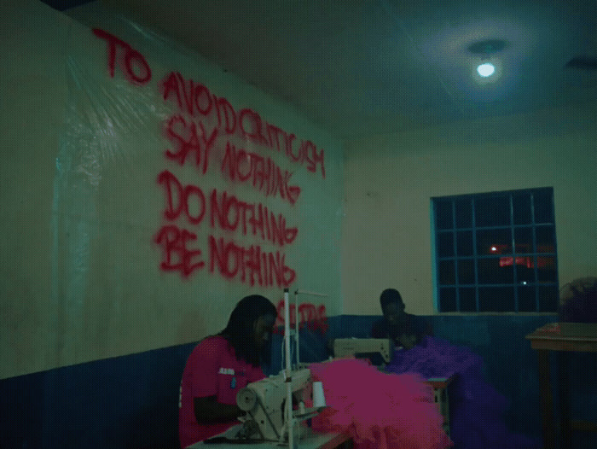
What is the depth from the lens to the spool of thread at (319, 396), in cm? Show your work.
Edges: (318, 381), (319, 407)
Real size parallel to the image plane ≈ 12.4 cm
Apparent size = √((319 - 318)² + (407 - 381)²) = 26 px
Focal length ≈ 520 px
Depth = focal length × real size / apparent size = 520 × 12.4 / 26 = 248.0 cm
